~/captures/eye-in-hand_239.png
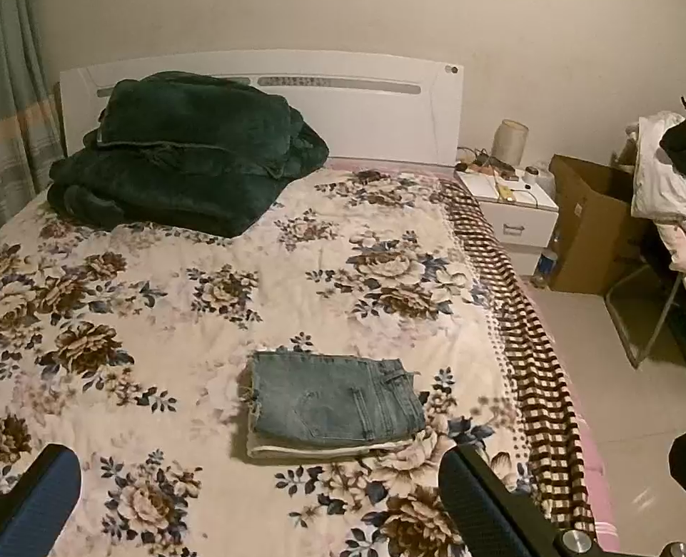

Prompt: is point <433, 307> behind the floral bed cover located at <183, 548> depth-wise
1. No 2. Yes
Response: 2. Yes

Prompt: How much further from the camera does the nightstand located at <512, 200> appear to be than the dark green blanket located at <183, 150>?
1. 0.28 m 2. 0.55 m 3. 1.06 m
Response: 2. 0.55 m

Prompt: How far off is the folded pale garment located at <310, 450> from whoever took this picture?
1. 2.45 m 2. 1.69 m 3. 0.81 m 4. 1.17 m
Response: 3. 0.81 m

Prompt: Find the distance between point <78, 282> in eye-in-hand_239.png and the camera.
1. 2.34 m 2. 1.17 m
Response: 2. 1.17 m

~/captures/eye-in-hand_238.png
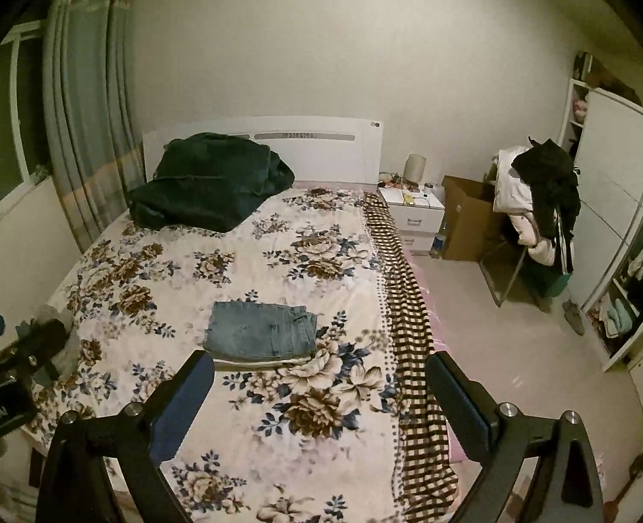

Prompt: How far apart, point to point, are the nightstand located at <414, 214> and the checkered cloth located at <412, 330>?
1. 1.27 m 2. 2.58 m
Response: 1. 1.27 m

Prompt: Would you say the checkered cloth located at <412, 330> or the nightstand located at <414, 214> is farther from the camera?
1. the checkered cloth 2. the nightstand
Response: 2. the nightstand

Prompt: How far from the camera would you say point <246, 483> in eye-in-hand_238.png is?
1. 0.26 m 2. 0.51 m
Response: 2. 0.51 m

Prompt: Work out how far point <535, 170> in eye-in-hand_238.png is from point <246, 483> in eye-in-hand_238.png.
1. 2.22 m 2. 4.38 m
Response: 1. 2.22 m

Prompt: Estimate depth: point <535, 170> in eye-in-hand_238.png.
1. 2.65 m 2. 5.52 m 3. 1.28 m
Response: 3. 1.28 m

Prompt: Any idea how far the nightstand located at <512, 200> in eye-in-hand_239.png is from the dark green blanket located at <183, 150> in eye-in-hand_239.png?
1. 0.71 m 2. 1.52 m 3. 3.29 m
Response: 2. 1.52 m

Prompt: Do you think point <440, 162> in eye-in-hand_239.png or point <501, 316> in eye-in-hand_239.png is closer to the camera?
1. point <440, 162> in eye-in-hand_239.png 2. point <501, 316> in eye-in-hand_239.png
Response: 2. point <501, 316> in eye-in-hand_239.png

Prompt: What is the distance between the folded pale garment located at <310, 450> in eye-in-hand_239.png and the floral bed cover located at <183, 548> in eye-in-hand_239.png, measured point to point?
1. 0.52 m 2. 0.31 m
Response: 2. 0.31 m

